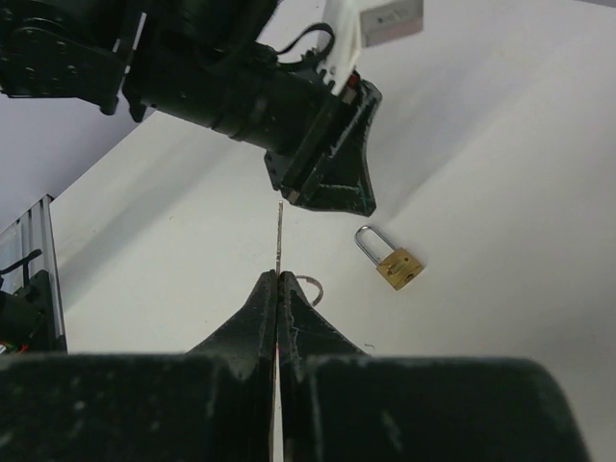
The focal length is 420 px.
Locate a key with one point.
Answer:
(279, 236)

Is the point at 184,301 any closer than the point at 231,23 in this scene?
No

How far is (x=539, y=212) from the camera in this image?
0.346 metres

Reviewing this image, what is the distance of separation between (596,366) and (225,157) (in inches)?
18.13

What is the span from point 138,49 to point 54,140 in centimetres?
59.2

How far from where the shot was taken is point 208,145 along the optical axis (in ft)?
1.985

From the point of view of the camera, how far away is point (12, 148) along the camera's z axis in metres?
0.688

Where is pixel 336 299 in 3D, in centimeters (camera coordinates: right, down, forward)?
(2.5, 6.3, 38.2)

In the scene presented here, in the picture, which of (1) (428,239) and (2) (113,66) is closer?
(2) (113,66)

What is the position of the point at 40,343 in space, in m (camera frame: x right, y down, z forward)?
(-0.349, 0.147, 0.518)

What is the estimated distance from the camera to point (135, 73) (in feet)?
0.806

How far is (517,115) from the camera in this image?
1.330ft

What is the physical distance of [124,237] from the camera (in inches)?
22.74

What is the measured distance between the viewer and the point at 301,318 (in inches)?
3.94

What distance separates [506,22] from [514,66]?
7.5 centimetres

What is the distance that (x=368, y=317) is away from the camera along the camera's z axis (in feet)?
1.184

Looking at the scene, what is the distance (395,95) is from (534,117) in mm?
153

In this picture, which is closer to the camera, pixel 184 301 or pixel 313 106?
pixel 313 106
